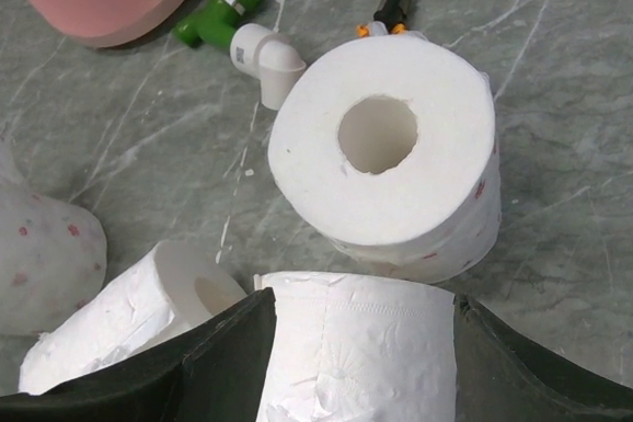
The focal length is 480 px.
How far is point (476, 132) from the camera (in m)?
0.212
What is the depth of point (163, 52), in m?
0.429
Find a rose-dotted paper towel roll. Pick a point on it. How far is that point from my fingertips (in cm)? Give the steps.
Where the fingertips would meet: at (360, 303), depth ≈ 14.9 cm
Rose-dotted paper towel roll: at (384, 157), depth ≈ 25.4 cm
Ahead = object depth - fingertip depth = 25.4 - 14.9 = 10.5 cm
Right of the fingertips ≈ 0.9 cm
Down from the fingertips ≈ -6.5 cm
Straight-line distance = √(ahead² + right² + down²) = √(10.5² + 0.9² + (-6.5)²) = 12.4 cm
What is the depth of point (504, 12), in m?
0.350
